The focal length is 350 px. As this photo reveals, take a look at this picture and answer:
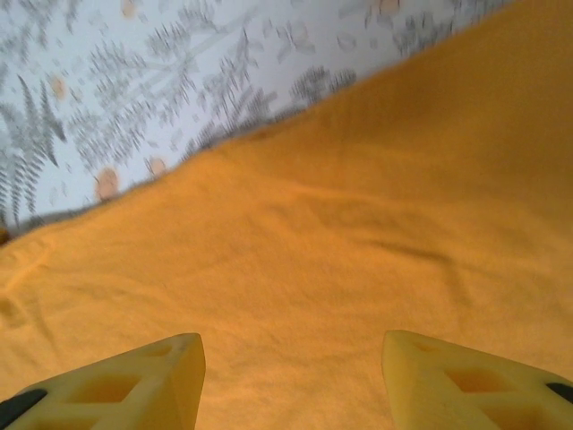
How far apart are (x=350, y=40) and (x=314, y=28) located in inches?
0.74

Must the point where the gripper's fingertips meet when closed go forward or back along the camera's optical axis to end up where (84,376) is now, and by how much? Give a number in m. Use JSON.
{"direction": "back", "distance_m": 0.025}

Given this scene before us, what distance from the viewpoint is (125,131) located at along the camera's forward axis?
0.695 feet

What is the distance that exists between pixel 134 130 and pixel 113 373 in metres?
0.171

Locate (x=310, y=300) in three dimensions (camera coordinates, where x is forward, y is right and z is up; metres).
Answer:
(0.167, 0.010, -0.041)

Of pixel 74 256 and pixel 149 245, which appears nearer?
pixel 149 245

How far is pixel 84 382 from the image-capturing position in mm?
66

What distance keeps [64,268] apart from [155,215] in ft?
0.312

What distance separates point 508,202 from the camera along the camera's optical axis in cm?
13.1

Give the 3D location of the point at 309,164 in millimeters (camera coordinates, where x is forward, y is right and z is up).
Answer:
(163, 9, 23)

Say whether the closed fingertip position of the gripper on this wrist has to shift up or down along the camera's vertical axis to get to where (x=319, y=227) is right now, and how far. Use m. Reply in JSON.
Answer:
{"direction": "up", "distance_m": 0.030}

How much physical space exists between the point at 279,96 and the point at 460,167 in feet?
0.287

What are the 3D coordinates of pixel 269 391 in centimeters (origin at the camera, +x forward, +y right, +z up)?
(17.9, -1.0, -9.1)

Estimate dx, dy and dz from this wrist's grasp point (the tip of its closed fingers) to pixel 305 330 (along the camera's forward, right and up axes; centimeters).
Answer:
(7.6, 0.7, -2.0)

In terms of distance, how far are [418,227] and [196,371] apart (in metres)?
0.102

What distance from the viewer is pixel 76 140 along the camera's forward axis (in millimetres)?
231

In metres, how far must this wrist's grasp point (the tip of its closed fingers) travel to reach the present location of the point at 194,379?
0.026

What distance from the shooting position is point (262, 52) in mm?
171

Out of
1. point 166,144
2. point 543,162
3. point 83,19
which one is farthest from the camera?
point 83,19

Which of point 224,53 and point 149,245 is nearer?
point 224,53

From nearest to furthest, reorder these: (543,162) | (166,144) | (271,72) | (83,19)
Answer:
(543,162) < (271,72) < (166,144) < (83,19)

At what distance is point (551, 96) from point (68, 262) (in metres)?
0.284

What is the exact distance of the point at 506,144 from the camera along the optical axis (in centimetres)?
13.0

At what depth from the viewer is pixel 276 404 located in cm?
17.8

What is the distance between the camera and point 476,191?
0.444ft

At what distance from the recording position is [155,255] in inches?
8.13

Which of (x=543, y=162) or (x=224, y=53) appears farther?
(x=224, y=53)
